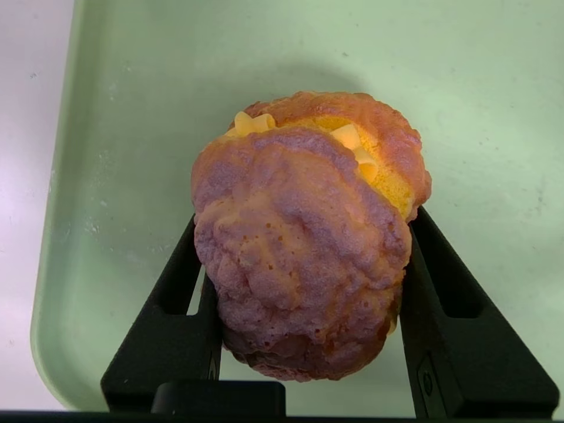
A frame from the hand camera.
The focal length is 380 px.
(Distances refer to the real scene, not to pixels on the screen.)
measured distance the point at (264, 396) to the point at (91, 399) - 4.8 inches
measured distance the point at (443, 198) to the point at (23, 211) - 6.0 inches
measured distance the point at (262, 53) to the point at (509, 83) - 3.2 inches
